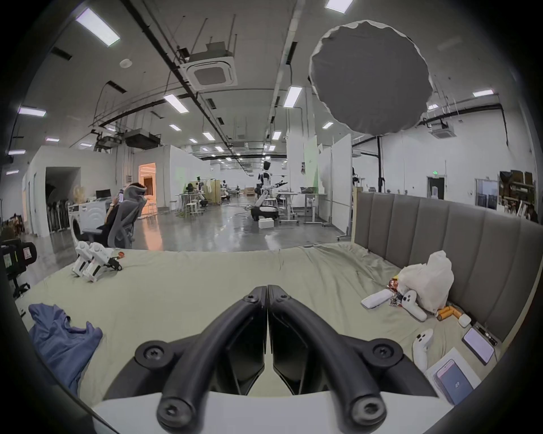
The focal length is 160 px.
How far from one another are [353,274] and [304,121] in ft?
21.000

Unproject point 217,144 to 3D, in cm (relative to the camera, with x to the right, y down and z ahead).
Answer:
(-263.0, -353.9, 701.8)

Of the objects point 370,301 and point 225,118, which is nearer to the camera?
point 370,301

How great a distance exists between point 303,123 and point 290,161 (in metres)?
1.684

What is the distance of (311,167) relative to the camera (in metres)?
3.901

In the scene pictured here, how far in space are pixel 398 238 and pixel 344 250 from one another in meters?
0.316

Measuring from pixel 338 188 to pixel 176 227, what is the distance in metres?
3.936

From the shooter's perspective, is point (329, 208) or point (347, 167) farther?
point (329, 208)

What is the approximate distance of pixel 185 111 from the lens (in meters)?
3.869

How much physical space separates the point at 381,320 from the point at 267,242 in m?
2.319

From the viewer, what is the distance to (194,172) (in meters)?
6.658

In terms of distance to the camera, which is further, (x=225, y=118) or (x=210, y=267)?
(x=225, y=118)

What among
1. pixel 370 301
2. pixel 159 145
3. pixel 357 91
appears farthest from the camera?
pixel 159 145

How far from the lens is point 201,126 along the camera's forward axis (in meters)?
6.170

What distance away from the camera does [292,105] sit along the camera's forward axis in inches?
161.30

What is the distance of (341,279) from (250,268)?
412 mm

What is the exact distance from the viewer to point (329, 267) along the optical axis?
0.703 meters

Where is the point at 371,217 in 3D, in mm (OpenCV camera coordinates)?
(580, 0, 819)

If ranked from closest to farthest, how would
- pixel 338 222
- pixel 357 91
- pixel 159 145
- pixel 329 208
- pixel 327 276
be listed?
pixel 327 276 < pixel 357 91 < pixel 338 222 < pixel 329 208 < pixel 159 145

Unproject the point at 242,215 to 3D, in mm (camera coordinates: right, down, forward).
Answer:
(-895, -51, 4903)

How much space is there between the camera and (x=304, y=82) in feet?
13.948

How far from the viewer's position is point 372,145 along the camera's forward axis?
666.4 centimetres

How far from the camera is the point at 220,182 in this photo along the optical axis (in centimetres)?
663.7
